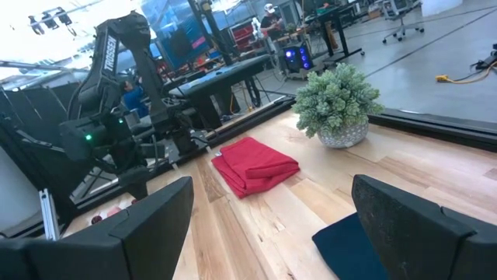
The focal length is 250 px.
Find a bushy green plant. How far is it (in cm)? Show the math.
Pixel: (334, 106)
Edges: (295, 112), (372, 88)
Apparent size = √((372 - 295)² + (112 - 88)²) = 81 px
Actual size ≈ 12.9 cm
Depth = focal length · actual size / apparent size = 250 · 12.9 / 81 = 39.8 cm
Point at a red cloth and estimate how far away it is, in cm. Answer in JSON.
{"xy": [244, 159], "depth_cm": 58.0}
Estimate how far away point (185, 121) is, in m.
0.73
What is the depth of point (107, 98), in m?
0.51
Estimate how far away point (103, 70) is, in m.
0.52
